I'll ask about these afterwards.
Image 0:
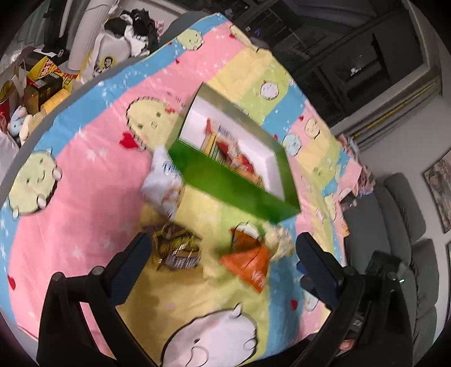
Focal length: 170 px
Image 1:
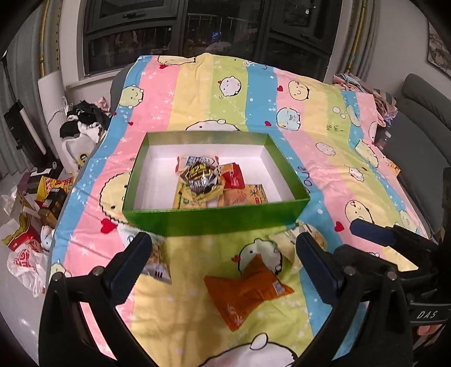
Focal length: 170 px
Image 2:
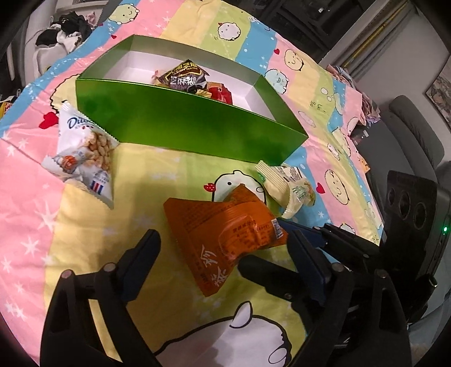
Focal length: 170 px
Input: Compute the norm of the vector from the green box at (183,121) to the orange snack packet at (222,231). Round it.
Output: Approx. 11 cm.
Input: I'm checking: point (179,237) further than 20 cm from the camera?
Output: No.
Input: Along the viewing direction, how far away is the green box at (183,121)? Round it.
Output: Approx. 15 cm.
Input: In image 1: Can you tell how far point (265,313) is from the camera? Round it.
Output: Approx. 18 cm.
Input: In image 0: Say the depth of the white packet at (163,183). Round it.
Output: Approx. 18 cm.
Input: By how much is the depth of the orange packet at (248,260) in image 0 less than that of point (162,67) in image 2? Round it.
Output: 4 cm.
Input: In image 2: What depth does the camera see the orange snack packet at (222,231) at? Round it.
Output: Approx. 11 cm.
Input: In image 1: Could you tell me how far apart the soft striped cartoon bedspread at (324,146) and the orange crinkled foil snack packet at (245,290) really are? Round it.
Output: Approx. 54 cm.
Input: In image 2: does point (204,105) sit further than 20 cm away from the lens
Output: No.
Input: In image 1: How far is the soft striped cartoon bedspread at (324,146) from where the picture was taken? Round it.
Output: Approx. 52 cm.
